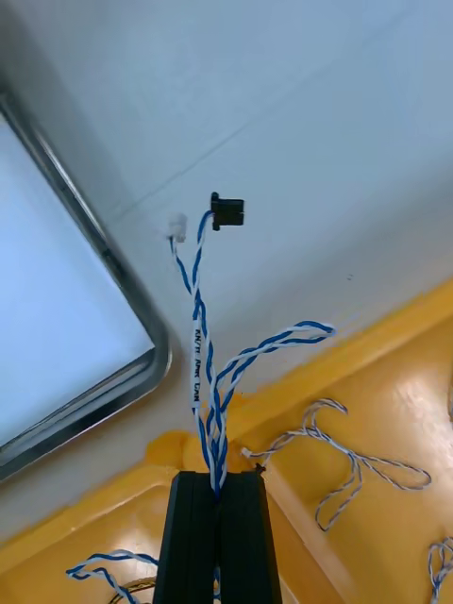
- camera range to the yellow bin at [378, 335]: 258 mm
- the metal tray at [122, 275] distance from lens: 302 mm
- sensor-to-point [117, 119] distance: 286 mm
